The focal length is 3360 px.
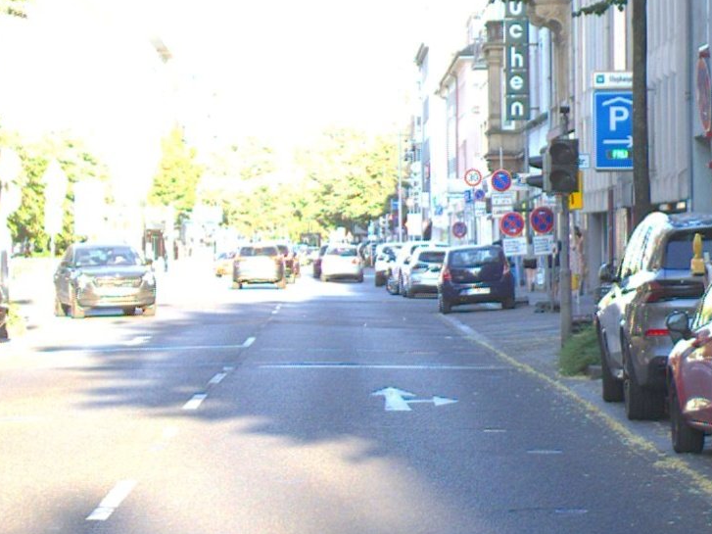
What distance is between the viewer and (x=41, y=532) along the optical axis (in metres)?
17.9

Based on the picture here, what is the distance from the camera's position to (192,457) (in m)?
23.9

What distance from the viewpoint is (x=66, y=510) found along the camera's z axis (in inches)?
762

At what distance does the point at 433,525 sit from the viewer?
18499 millimetres

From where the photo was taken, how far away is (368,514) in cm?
1932

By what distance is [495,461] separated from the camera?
23717mm

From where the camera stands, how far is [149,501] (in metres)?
20.0

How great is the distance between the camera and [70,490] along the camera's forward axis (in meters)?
20.8

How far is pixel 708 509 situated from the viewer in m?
19.8

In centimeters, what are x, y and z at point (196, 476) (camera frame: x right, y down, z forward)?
(-104, 136, 2190)
